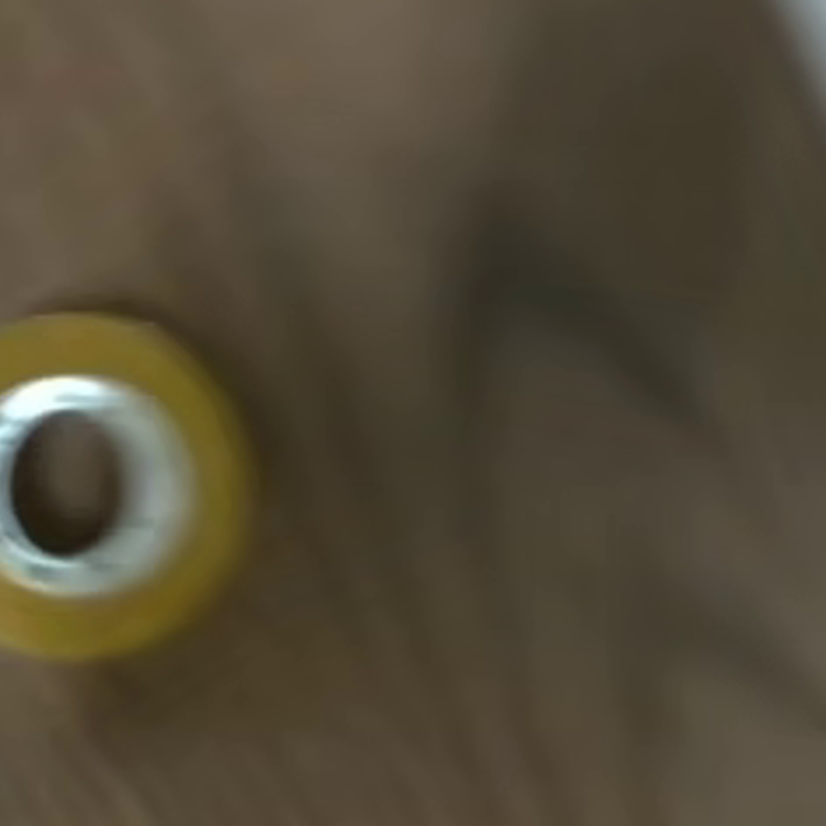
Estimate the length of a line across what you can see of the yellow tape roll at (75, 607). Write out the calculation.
True size ≈ 5.6 cm
Edge pixels: (70, 316), (70, 659)
Size in pixels = 659 - 316 = 343 px
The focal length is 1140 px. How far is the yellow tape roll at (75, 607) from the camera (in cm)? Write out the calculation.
Depth = focal length × true size / size in pixels = 1140 × 5.6 / 343 = 18.6 cm
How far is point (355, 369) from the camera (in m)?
0.221
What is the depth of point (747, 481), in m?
0.251
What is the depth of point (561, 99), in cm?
23.5
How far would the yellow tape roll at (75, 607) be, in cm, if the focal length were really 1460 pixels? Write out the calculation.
Depth = focal length × true size / size in pixels = 1460 × 5.6 / 343 = 23.8 cm
